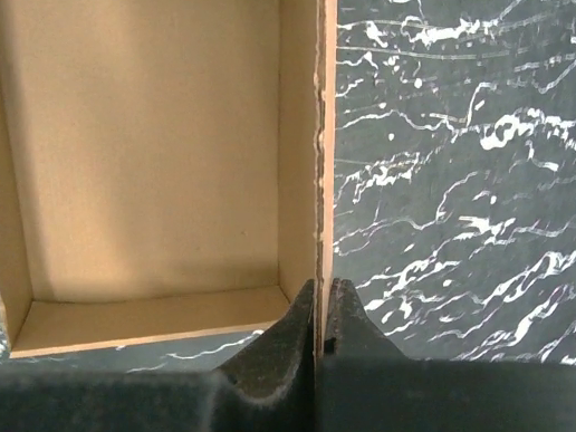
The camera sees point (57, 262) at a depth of 343 millimetres.
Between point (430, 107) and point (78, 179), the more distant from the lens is point (430, 107).
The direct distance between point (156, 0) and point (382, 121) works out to 184 millimetres.
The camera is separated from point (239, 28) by 337 millimetres.
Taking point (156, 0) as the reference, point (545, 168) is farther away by 121 millimetres.
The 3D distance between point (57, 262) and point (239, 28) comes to 199 millimetres.
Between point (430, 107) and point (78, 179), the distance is 271 millimetres.
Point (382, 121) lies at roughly 392 millimetres from the camera.
